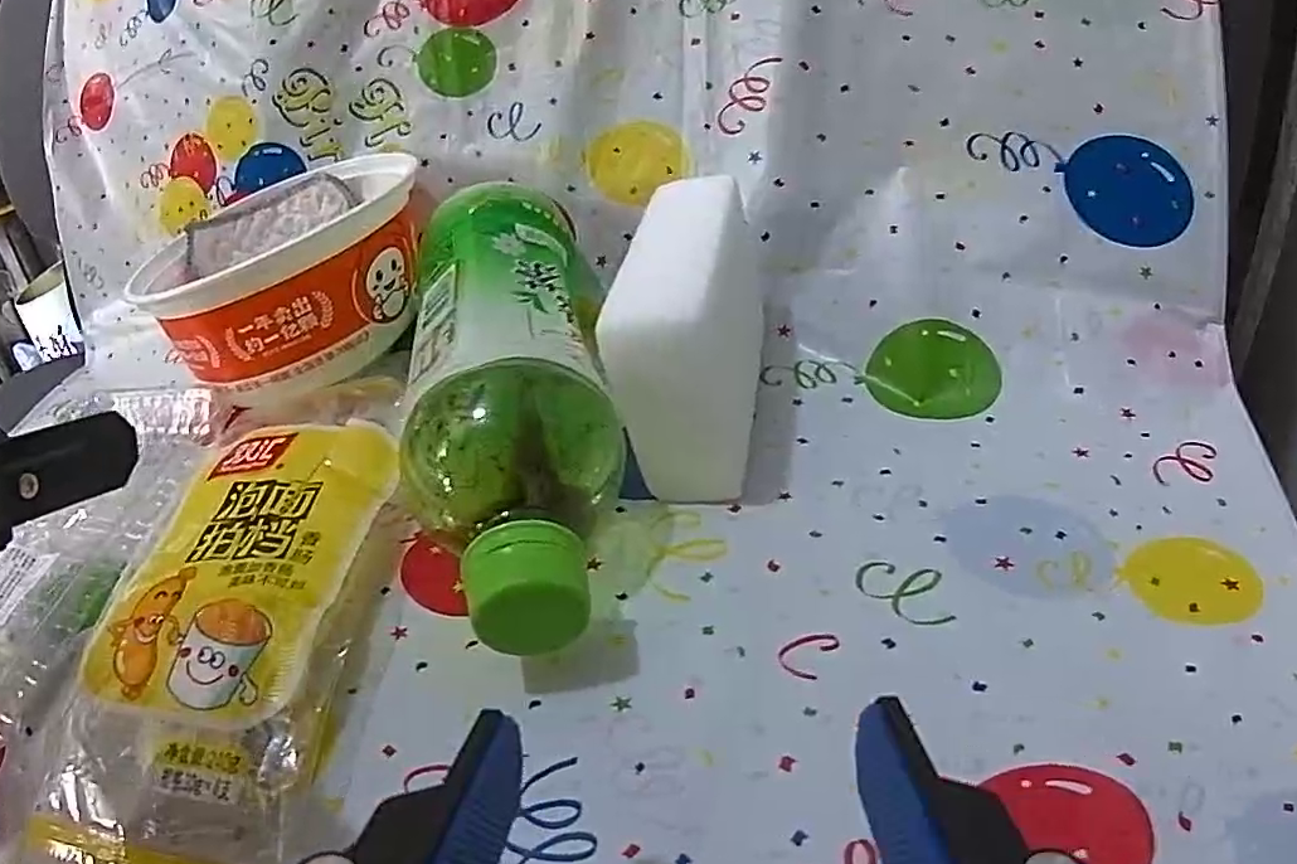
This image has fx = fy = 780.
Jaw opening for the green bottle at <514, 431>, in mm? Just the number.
62

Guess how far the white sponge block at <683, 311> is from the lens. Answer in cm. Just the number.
20.3

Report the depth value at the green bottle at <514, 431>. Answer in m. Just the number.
0.207

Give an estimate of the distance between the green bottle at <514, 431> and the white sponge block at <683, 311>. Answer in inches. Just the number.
2.2

